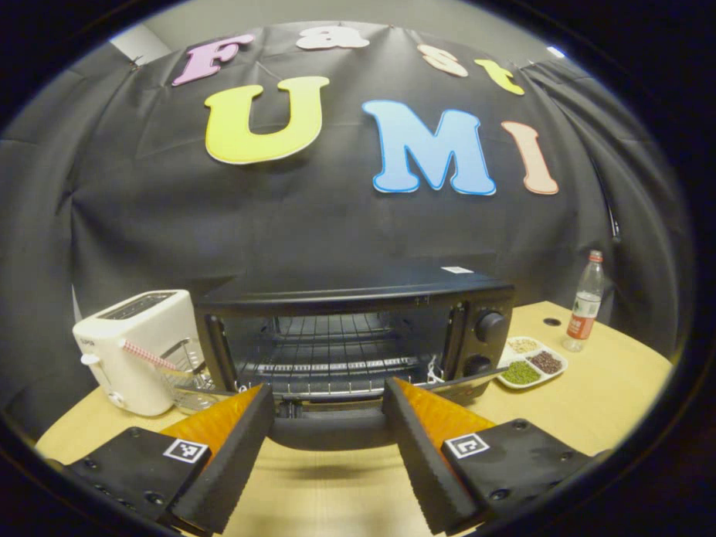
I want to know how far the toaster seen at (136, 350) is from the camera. Roughly 8 inches
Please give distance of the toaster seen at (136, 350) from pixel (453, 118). Roughly 36 inches
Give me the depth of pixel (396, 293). Roughly 9 inches
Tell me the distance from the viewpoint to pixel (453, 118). Roughly 22 inches
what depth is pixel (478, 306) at Roughly 10 inches
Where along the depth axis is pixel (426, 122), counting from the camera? Roughly 22 inches
